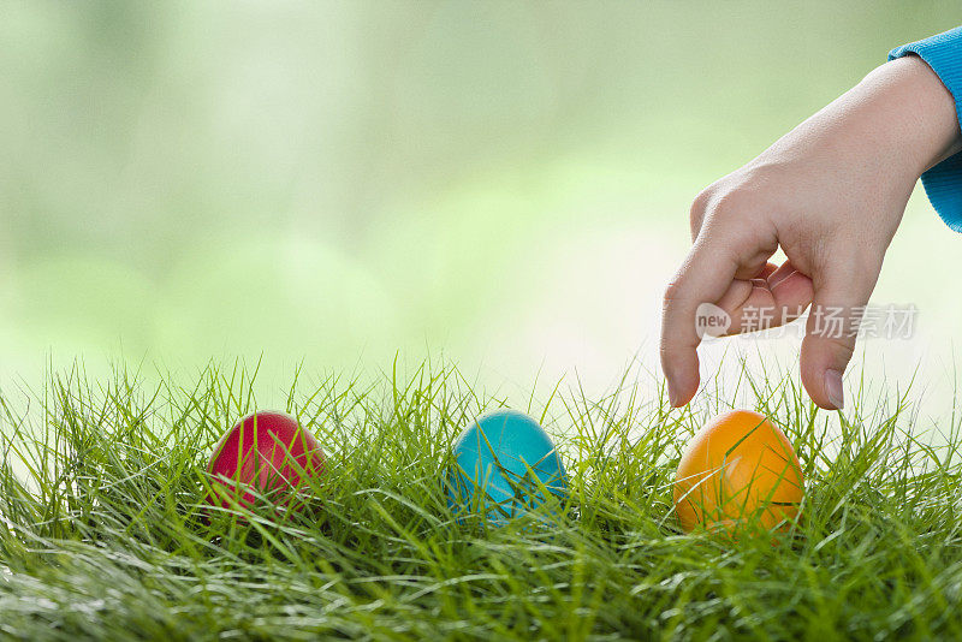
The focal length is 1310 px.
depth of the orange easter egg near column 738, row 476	45.9 centimetres
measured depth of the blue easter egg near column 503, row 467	47.2 centimetres
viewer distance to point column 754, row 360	57.8 centimetres
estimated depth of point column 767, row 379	55.9 centimetres
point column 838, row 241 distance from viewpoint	47.8 centimetres
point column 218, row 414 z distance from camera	54.9 centimetres
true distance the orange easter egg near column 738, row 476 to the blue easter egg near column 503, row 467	8.3 centimetres
